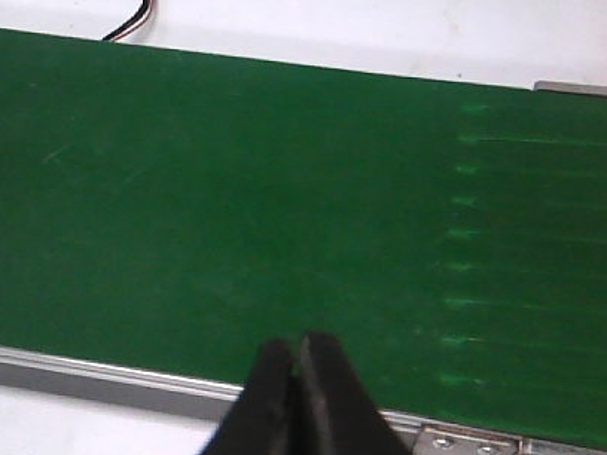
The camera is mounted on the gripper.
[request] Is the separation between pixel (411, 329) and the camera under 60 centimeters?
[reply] yes
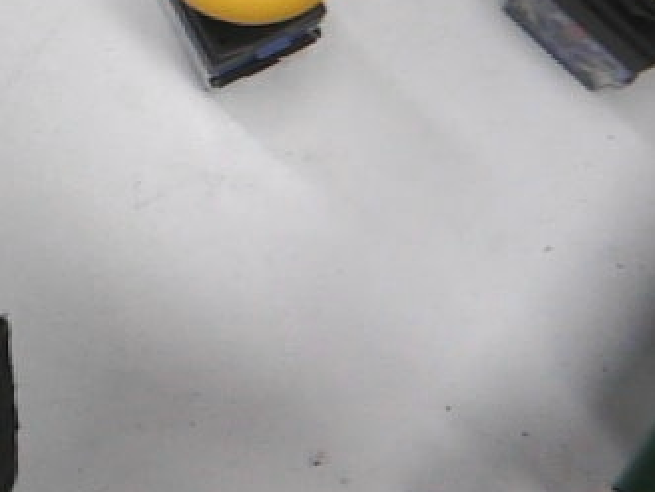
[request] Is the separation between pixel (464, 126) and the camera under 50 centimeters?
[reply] yes
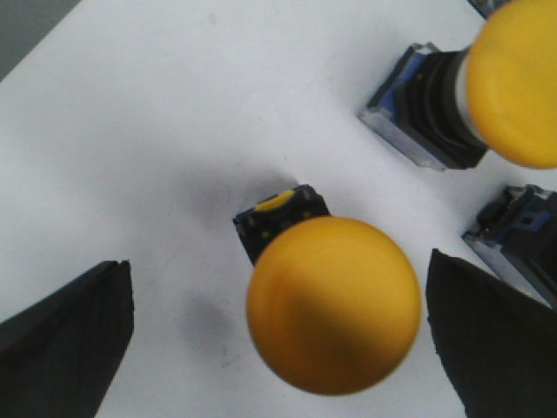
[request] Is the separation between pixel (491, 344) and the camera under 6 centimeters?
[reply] no
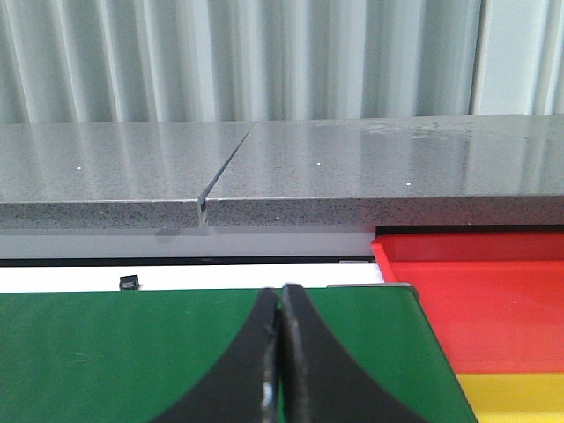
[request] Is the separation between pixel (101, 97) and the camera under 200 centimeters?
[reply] yes
